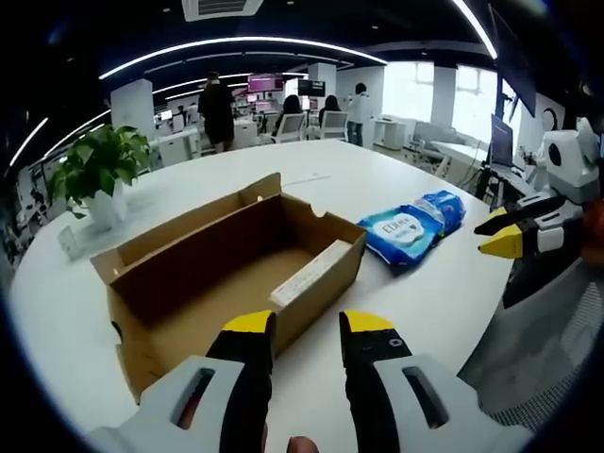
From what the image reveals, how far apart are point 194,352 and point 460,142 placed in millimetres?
5192

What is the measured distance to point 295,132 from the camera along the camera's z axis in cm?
260.4

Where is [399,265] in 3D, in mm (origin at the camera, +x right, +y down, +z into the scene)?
(148, 66, 301)

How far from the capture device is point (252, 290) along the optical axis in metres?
0.260

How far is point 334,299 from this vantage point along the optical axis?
0.798 ft

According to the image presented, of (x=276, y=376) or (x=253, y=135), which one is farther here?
(x=253, y=135)

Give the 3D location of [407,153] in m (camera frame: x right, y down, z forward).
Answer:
(2.322, -1.707, 4.129)

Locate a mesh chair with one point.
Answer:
(538, 359)

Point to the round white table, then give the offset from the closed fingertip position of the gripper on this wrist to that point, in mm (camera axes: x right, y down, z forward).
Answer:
(415, 293), offset (159, 49, 128)

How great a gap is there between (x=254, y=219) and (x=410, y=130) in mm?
5371

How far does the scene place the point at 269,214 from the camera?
0.307 meters

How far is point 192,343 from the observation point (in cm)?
18.0

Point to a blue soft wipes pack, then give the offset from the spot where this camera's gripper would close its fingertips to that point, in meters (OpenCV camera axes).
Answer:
[406,226], offset (0.180, -0.047, 0.212)

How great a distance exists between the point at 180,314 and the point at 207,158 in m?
0.901

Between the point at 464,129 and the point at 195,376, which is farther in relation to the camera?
the point at 464,129

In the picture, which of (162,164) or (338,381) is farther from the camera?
(162,164)

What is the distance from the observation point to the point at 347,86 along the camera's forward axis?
219.81 inches

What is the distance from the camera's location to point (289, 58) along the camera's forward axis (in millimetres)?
4517

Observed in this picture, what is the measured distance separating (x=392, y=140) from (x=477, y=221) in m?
4.578

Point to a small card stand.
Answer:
(68,243)

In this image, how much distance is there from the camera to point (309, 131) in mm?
3358

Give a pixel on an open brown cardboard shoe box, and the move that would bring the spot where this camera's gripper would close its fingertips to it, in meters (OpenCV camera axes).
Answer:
(203, 274), offset (-0.148, 0.019, 0.124)

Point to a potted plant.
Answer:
(94, 165)
